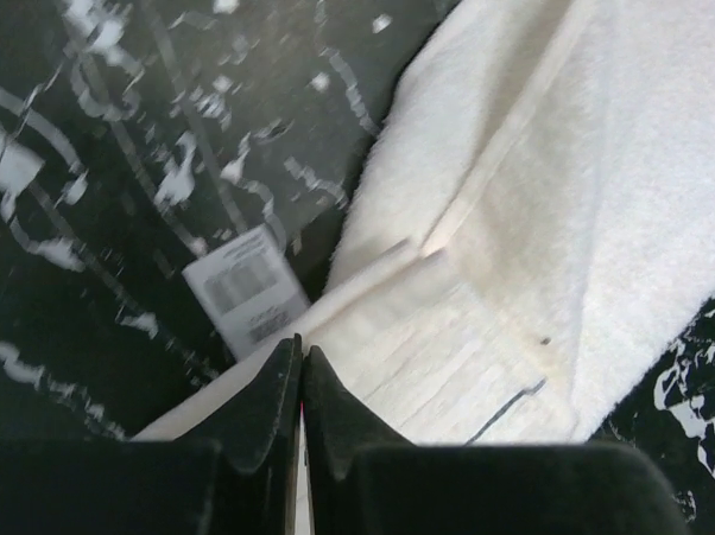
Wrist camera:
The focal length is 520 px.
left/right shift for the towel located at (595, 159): right by 3.6 inches
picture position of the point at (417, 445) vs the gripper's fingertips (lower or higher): lower
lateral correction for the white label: left by 0.8 inches
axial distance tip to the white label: 1.3 inches
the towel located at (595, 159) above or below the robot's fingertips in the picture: above
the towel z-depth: 6.3 inches
